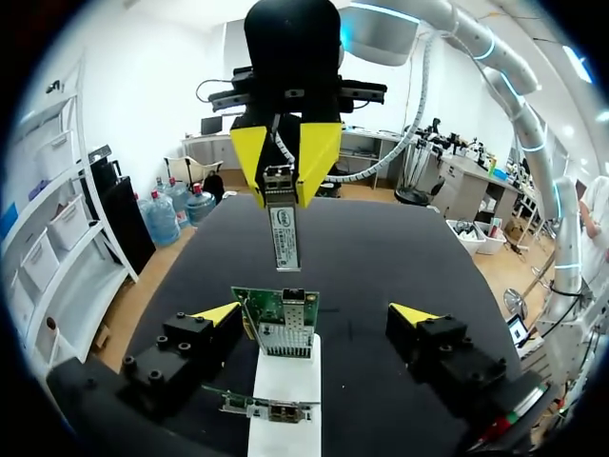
Along the camera's viewing axis, the slim silver optical module at (285, 232) is 10.4 cm out.
Along the camera's viewing axis, point (462, 161) is 168.5 cm out.
Along the camera's viewing axis, point (342, 265) is 37.0 cm out.
